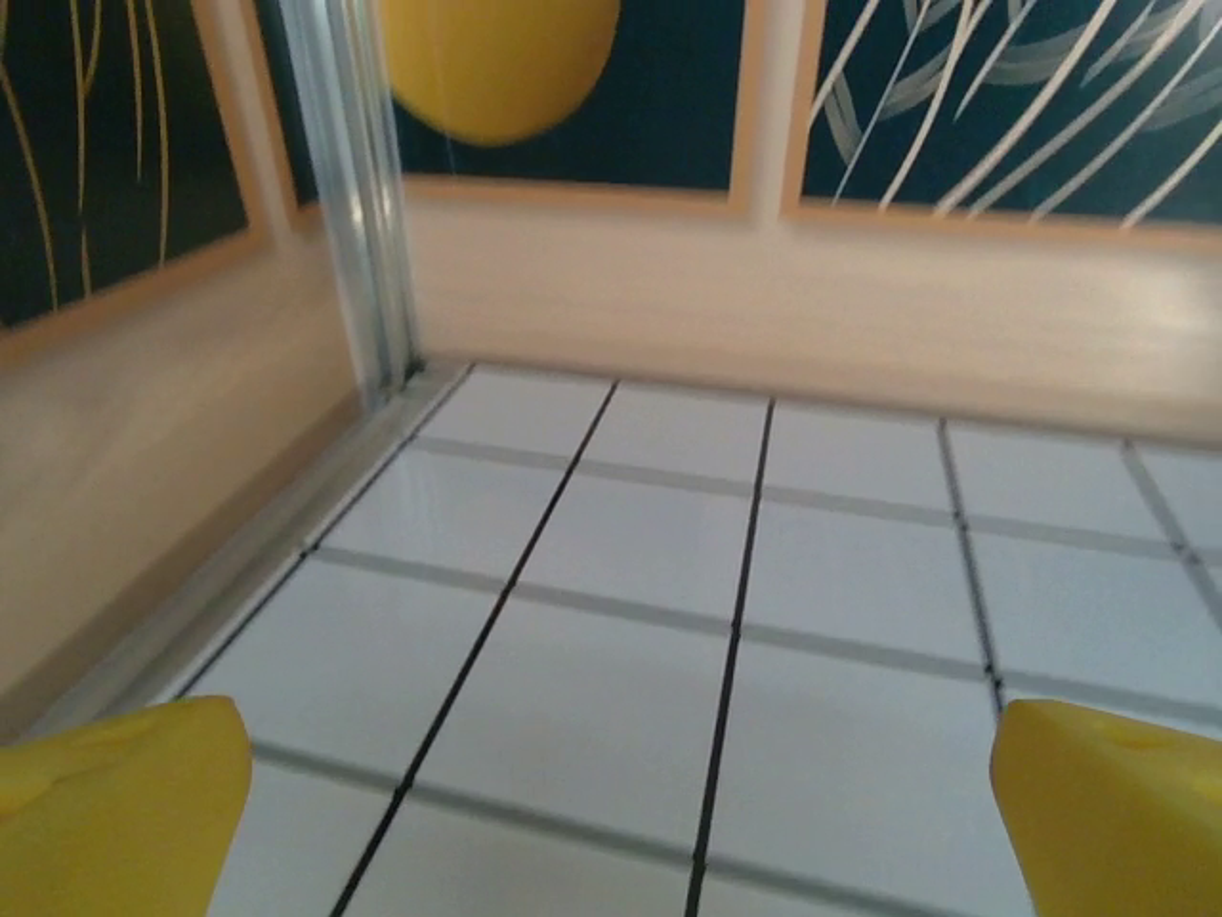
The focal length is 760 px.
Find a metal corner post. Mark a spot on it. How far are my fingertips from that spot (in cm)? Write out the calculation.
Where the fingertips would meet: at (618, 738), depth ~ 9.4 cm
Metal corner post: at (354, 191), depth ~ 48.1 cm
Ahead = object depth - fingertip depth = 48.1 - 9.4 = 38.7 cm
Right of the fingertips ~ -16.3 cm
Down from the fingertips ~ -20.7 cm
Total distance = sqrt(ahead**2 + right**2 + down**2) = sqrt(38.7**2 + (-16.3)**2 + (-20.7)**2) = 46.8 cm
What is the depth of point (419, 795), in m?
0.248
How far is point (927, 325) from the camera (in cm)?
45.7
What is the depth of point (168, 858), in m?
0.079
